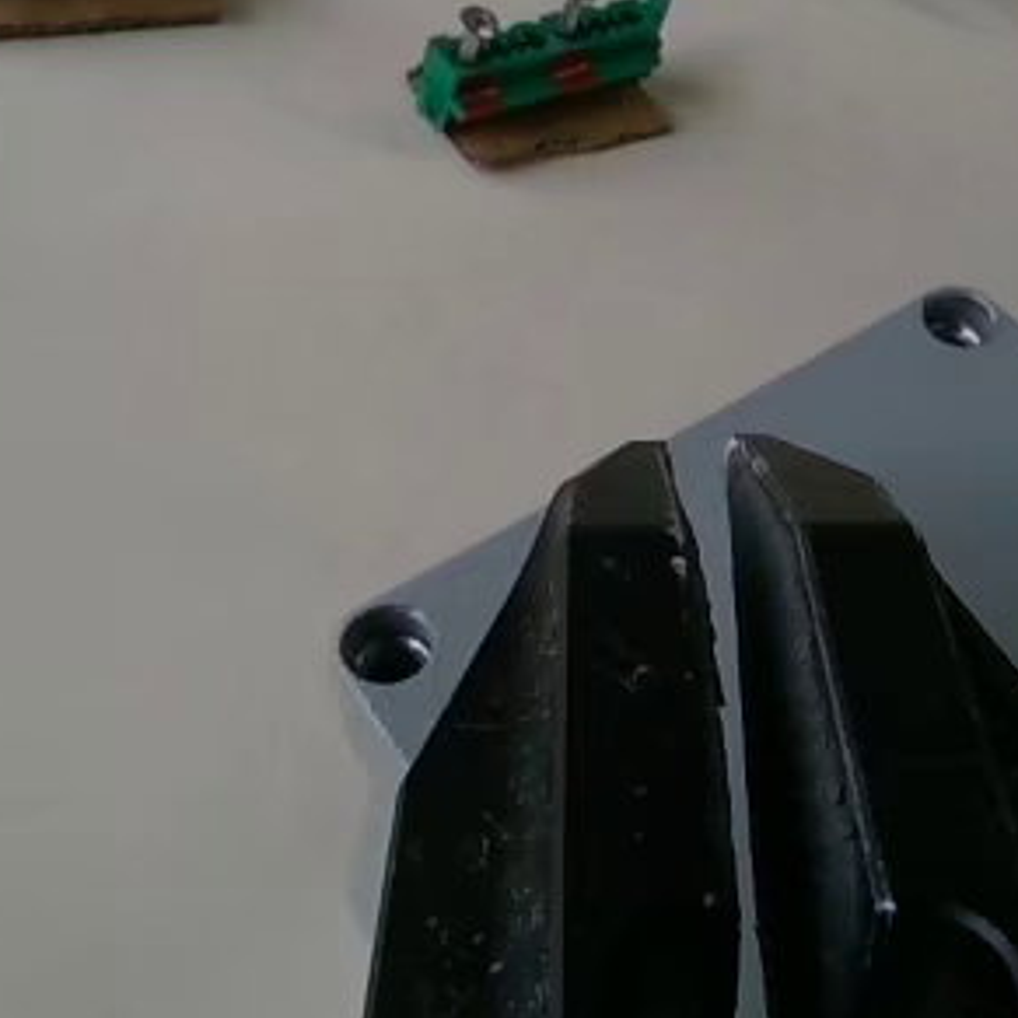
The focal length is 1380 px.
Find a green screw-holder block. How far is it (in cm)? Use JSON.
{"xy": [529, 68], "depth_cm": 22.8}
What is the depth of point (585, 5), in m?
0.229
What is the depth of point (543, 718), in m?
0.070
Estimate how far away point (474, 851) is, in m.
0.064
